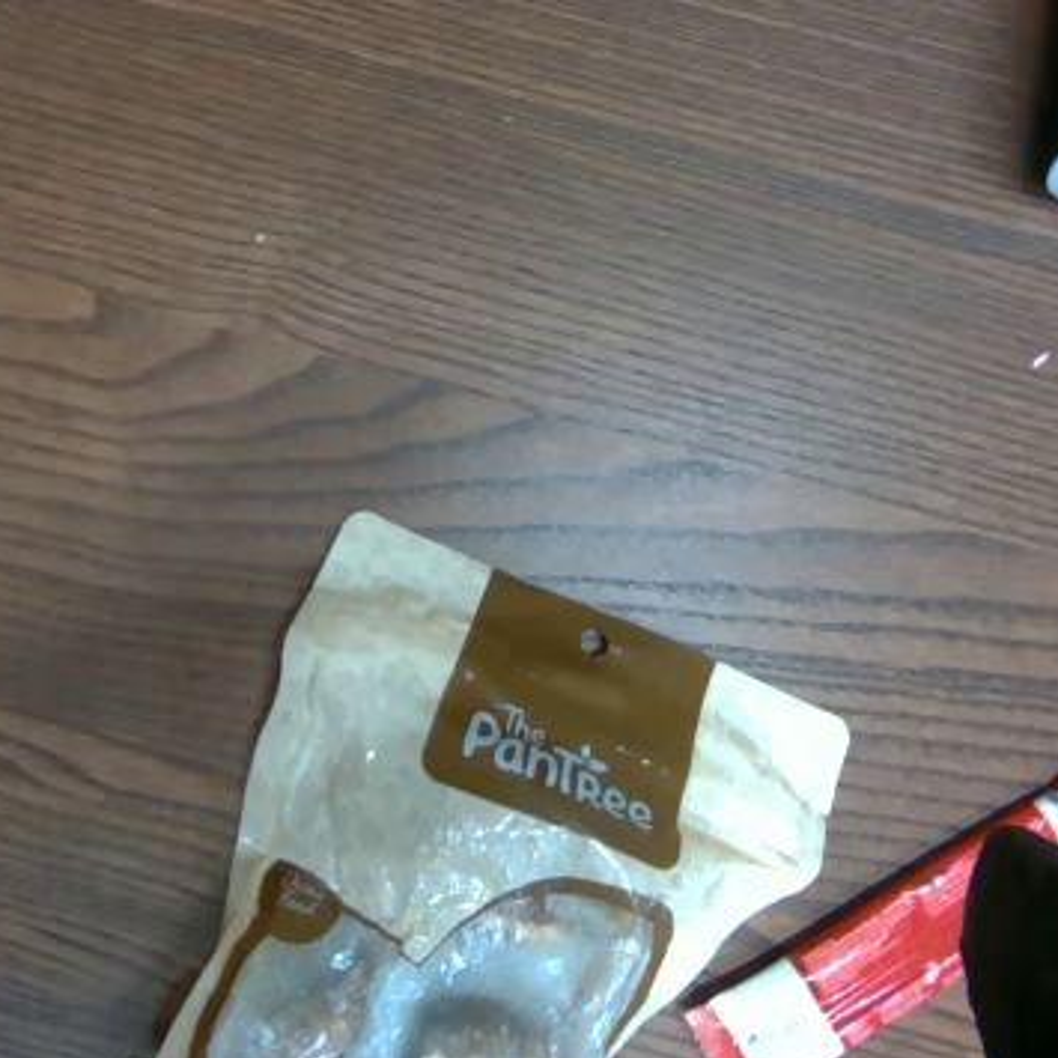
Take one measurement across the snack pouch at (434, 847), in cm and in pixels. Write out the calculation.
Real size ≈ 13.5 cm
Endpoints: (248, 789), (726, 938)
Size in pixels = √((726 - 248)² + (938 - 789)²) = 501 px
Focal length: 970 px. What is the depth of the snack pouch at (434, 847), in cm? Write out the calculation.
Depth = focal length · real size / size in pixels = 970 · 13.5 / 501 = 26.1 cm
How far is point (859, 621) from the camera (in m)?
0.28
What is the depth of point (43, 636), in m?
0.28
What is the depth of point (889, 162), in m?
0.29
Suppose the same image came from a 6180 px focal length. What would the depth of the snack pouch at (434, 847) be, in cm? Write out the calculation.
Depth = focal length · real size / size in pixels = 6180 · 13.5 / 501 = 166.5 cm
